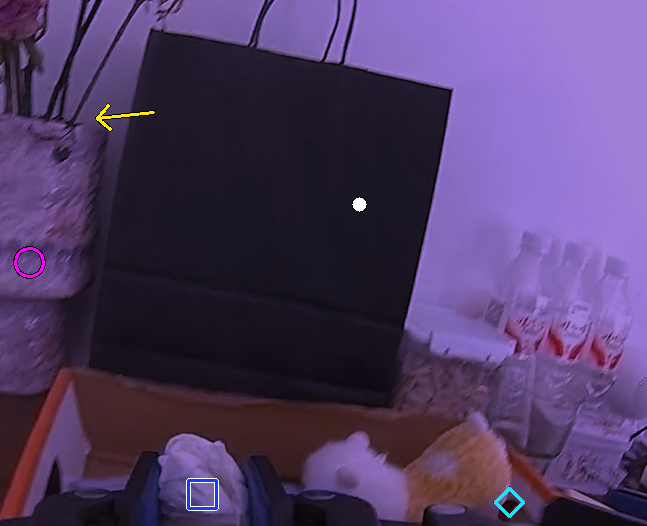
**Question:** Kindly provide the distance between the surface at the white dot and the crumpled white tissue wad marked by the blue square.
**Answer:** Roughly 14.7 inches.

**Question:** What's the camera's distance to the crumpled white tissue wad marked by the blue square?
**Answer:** Roughly 4.9 inches.

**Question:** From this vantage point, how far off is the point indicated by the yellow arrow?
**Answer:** Roughly 20.9 inches.

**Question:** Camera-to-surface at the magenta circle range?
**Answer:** Roughly 17.0 inches.

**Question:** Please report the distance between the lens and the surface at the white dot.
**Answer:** Roughly 18.9 inches.

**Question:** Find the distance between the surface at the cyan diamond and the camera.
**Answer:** Roughly 15.6 inches.

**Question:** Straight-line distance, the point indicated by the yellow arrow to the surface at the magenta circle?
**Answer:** Roughly 6.8 inches.

